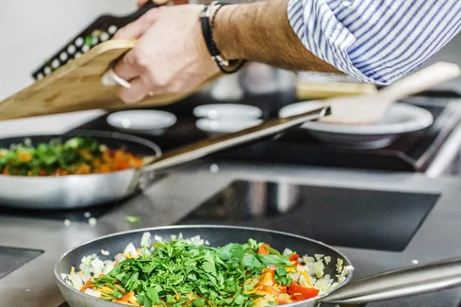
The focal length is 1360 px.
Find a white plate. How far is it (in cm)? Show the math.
Pixel: (364, 133)
Endpoints: (279, 116), (428, 125)
Apparent span = √((428 − 279)² + (125 − 116)²) = 149 px
Physical span ≈ 22.6 cm
Depth = focal length × physical span ÷ apparent span = 1360 × 22.6 ÷ 149 = 206.3 cm
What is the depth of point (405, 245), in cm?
163.4
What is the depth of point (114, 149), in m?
1.926
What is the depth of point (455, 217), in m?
1.735
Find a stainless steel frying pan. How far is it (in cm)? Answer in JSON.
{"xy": [96, 184], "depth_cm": 172.9}
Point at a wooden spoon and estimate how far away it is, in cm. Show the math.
Pixel: (387, 96)
Endpoints: (321, 121), (458, 66)
Apparent span = √((458 − 321)² + (121 − 66)²) = 148 px
Physical span ≈ 22.7 cm
Depth = focal length × physical span ÷ apparent span = 1360 × 22.7 ÷ 148 = 208.6 cm
